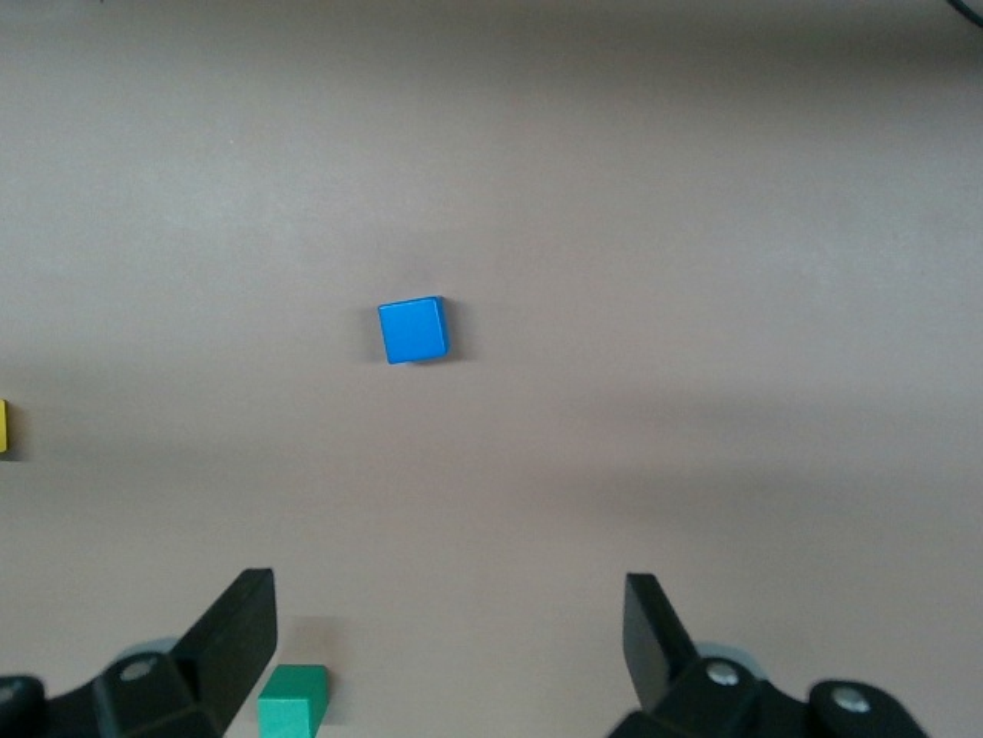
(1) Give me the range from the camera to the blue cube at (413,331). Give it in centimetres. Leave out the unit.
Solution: 49.3
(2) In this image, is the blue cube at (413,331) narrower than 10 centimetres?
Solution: Yes.
